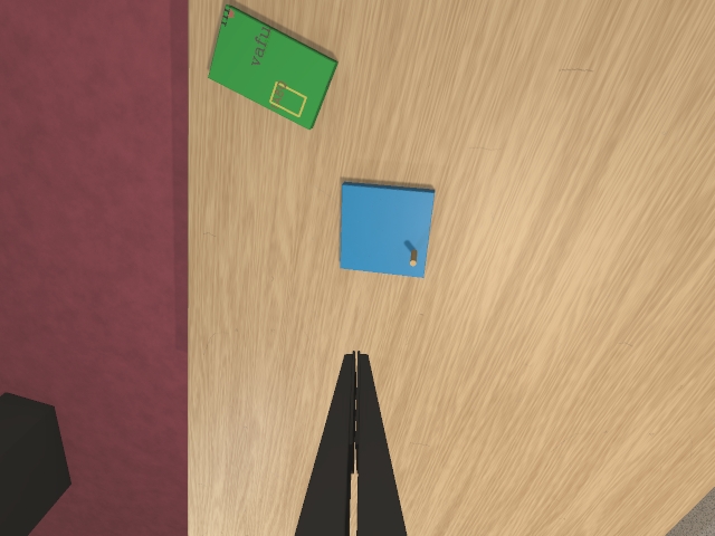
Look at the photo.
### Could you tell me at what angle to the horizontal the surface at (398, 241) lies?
0 deg

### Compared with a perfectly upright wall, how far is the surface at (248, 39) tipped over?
90 deg

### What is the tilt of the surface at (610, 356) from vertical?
90 deg

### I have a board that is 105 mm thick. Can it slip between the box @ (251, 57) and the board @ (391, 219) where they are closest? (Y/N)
N

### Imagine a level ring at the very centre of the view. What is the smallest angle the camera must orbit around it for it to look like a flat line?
61 deg

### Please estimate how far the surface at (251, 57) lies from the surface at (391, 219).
163 mm

